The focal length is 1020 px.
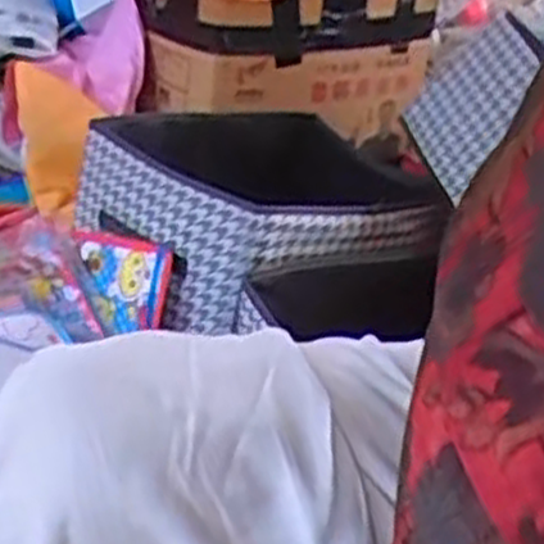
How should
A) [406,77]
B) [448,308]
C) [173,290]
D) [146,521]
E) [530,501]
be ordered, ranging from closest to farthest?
1. [530,501]
2. [448,308]
3. [146,521]
4. [173,290]
5. [406,77]

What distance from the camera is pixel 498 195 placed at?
0.20 m

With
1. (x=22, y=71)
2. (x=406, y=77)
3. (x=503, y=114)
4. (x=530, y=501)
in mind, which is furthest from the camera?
(x=406, y=77)

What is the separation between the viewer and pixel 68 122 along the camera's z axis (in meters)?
1.55

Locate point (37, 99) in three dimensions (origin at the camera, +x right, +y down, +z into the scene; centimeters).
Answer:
(-35.2, -25.9, 152.5)

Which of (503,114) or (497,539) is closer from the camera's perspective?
(497,539)

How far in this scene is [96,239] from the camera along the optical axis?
1.21m

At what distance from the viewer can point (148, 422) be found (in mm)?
371

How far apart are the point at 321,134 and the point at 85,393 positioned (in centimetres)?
126.4

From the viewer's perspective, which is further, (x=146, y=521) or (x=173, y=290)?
(x=173, y=290)

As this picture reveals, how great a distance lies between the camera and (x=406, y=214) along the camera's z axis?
1.23 metres

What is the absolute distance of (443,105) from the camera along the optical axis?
4.484ft

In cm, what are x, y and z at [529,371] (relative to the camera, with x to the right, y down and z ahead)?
(4.3, 1.7, 17.5)

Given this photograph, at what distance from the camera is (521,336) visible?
0.18 m

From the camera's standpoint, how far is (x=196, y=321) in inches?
44.27

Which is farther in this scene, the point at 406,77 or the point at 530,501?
the point at 406,77

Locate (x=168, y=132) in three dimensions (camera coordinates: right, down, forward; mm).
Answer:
(-135, -181, 1332)

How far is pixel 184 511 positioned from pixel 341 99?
1304mm

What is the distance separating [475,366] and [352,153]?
4.917 feet

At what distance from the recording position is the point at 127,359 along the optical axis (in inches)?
15.68

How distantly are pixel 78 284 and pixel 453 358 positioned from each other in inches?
40.52

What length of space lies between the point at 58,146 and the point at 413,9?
23.74 inches

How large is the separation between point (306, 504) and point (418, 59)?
1410 millimetres
